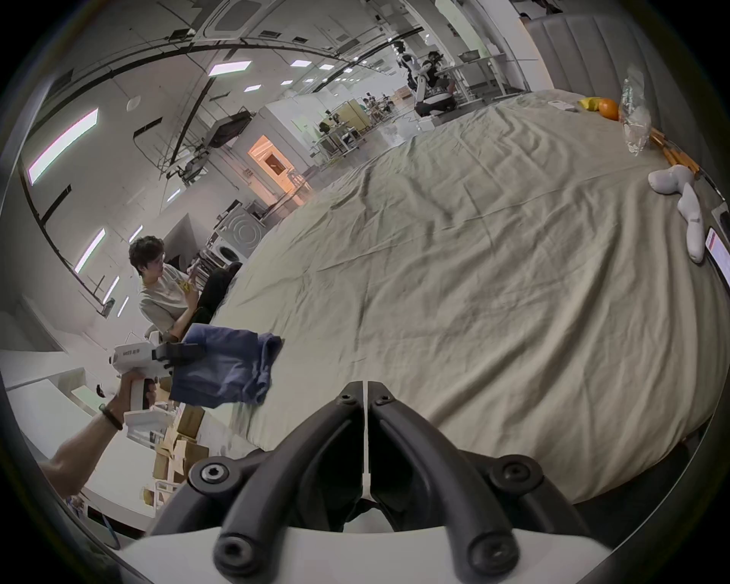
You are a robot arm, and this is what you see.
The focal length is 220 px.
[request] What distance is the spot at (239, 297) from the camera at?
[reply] Maybe 840mm.
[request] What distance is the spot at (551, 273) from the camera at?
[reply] Maybe 184mm.
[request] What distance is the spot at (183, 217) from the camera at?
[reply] Maybe 5316mm.
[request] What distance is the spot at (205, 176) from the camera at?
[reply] Maybe 5582mm.
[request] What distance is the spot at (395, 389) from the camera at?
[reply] Maybe 225mm.
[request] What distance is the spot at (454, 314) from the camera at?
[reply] Maybe 239mm.
